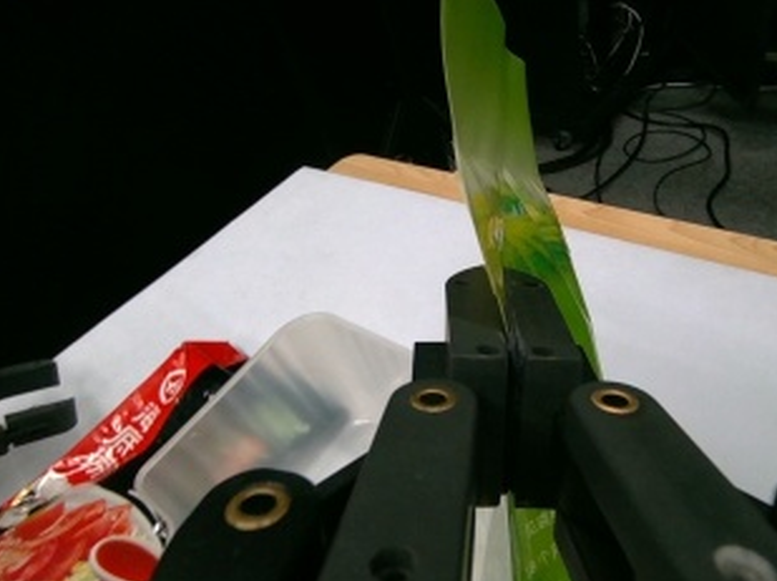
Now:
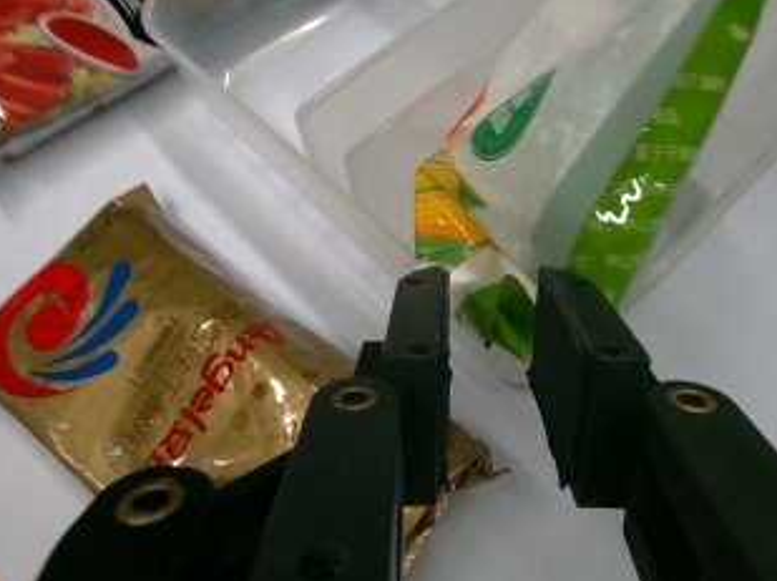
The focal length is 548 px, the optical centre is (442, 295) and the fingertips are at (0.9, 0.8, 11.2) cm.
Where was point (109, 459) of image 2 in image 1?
out of view
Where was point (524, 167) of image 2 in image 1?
out of view
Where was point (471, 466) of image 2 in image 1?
out of view
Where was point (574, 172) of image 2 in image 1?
out of view
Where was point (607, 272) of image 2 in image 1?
out of view
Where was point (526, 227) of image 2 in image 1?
out of view
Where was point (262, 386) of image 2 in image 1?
out of view
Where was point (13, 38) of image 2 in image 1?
out of view
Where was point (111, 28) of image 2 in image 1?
[145, 542]
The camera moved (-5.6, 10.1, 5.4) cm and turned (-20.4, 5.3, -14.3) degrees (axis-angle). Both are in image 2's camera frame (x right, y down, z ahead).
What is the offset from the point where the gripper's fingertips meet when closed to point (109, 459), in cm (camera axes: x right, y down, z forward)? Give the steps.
Match in image 1: out of view, so can't triangulate
Estimated depth ~ 17.0 cm
Right of the camera ~ -10.5 cm
Down from the camera ~ 5.1 cm
From the fingertips = (right, down, depth) - fingertips = (-10.5, 5.1, 17.0) - (0.9, 0.8, 11.2) = (-11.4, 4.3, 5.8) cm
Would the fingertips close on that exact spot? no
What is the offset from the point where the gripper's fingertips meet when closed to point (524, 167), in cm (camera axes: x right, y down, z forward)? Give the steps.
Match in image 1: out of view, so can't triangulate
Estimated depth ~ 12.4 cm
Right of the camera = (x - centre x) * depth / focal length = (524 - 442) * 12.4 / 548 = 1.9 cm
Down from the camera = (y - centre y) * depth / focal length = (167 - 295) * 12.4 / 548 = -2.9 cm
From the fingertips = (right, down, depth) - fingertips = (1.9, -2.9, 12.4) - (0.9, 0.8, 11.2) = (1.0, -3.7, 1.2) cm
Would the fingertips close on that exact spot? no
